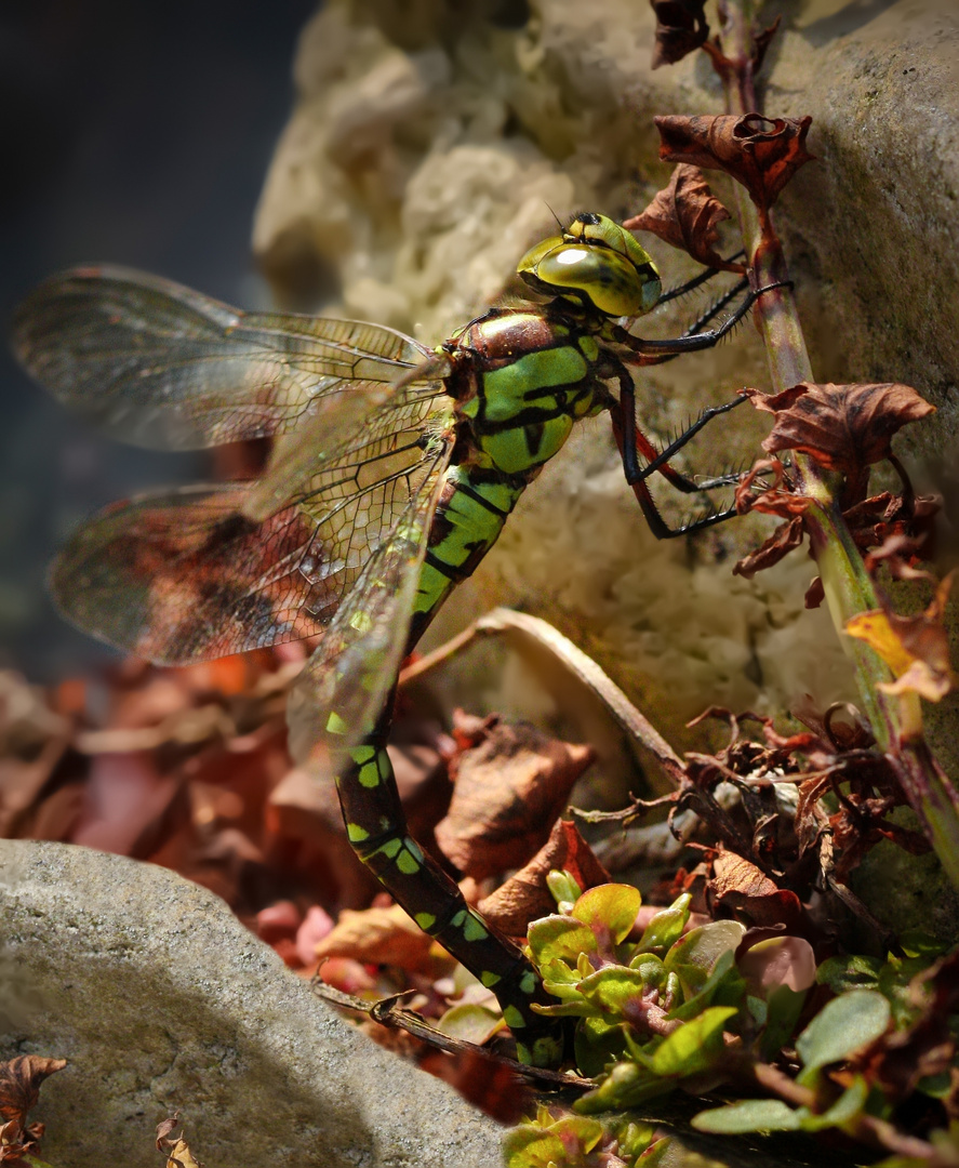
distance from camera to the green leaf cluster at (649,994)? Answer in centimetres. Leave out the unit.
9.4
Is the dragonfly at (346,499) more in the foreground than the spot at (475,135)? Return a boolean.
true
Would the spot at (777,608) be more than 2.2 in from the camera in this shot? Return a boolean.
true
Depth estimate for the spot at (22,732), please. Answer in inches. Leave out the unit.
6.5
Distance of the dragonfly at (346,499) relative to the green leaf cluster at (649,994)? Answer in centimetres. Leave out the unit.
4.8
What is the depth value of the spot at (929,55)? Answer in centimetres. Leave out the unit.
10.2
